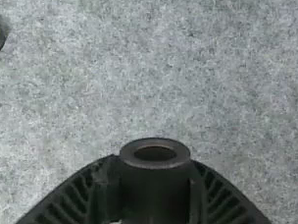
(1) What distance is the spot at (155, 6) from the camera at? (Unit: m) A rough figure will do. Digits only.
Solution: 0.23
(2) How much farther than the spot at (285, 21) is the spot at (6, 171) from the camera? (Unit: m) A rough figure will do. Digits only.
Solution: 0.04
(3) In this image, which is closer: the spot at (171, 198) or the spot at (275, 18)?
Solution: spot at (171, 198)
